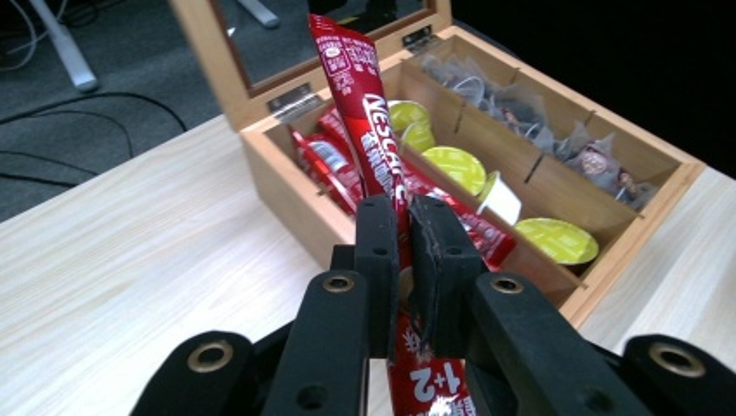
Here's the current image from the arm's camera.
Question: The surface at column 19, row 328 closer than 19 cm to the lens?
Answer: No

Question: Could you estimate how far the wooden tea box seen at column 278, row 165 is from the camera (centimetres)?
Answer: 24.1 cm

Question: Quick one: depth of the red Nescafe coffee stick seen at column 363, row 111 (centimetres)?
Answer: 11.6 cm

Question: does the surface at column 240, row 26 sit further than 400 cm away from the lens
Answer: No

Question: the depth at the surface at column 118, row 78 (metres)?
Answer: 1.400 m

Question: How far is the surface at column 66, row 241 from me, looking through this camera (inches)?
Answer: 11.3 in

